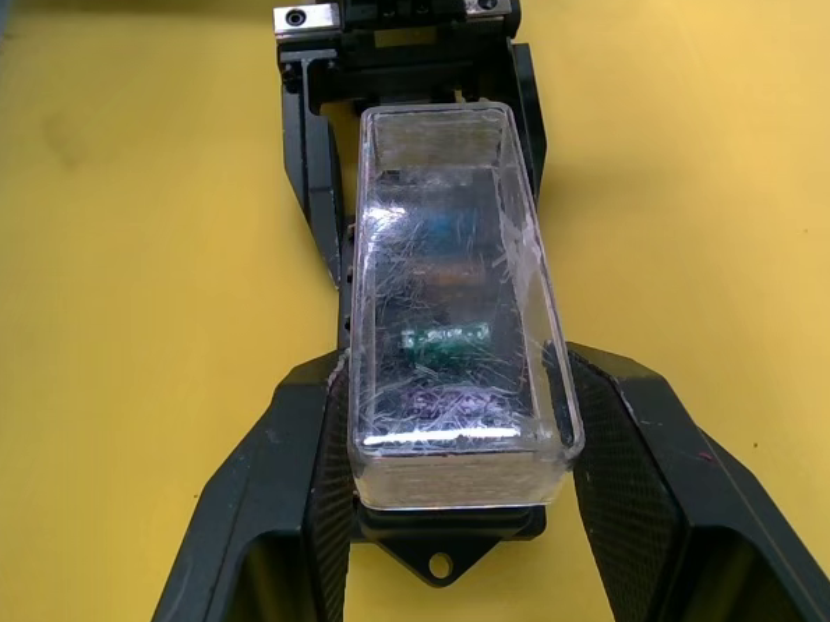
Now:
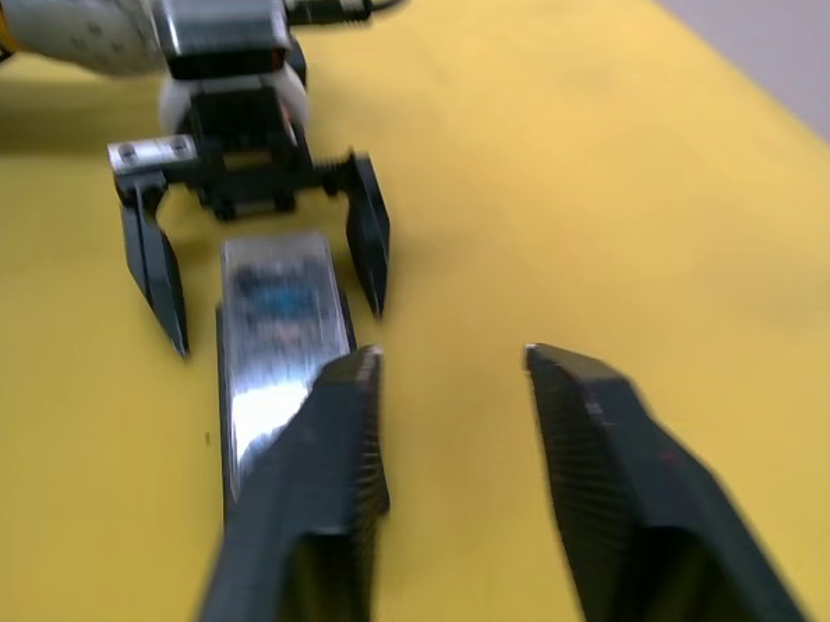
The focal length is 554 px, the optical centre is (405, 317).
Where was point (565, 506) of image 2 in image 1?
on the gripper
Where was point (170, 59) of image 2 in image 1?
out of view
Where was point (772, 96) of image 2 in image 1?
out of view
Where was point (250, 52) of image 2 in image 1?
out of view
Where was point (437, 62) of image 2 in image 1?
out of view
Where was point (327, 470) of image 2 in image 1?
on the gripper
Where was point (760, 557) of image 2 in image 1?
on the gripper
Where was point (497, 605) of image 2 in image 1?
out of view
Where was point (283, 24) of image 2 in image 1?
out of view
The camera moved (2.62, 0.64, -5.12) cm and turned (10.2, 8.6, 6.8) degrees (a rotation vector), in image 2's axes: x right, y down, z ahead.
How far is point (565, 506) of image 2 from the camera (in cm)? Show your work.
Same point in image 1: it moves with the camera, so can't triangulate
Depth ≈ 8.2 cm
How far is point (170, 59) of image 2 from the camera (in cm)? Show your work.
Same point in image 1: out of view, so can't triangulate
Depth ≈ 17.4 cm
